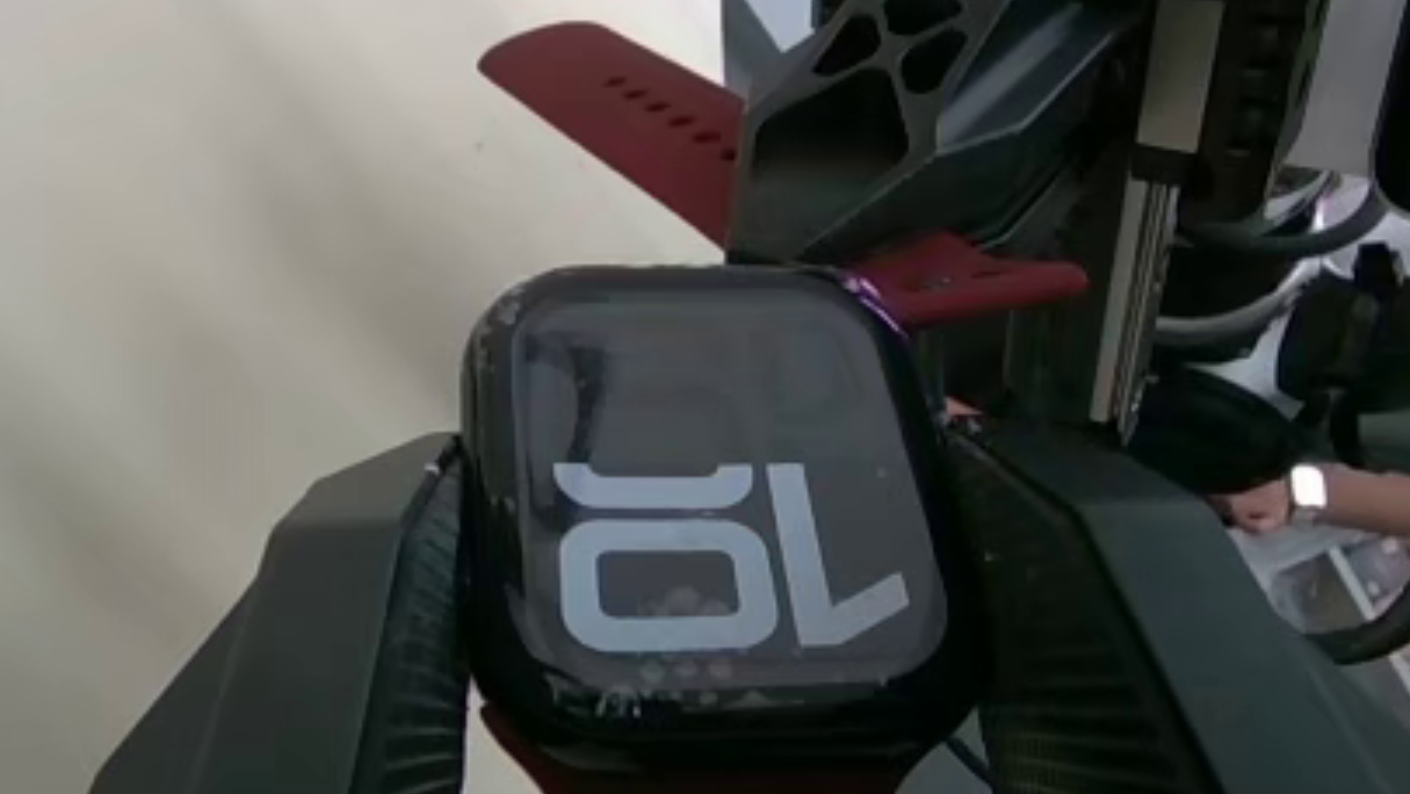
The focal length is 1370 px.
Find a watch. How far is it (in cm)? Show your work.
Pixel: (722, 614)
Edges: (489, 720), (955, 720)
Size in pixels = 955 - 489 = 466 px
Physical size ≈ 2.9 cm
Distance from the camera = focal length * physical size / size in pixels = 1370 * 2.9 / 466 = 8.5 cm
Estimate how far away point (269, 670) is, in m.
0.070
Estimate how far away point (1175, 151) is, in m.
0.156
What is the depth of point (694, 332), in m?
0.101
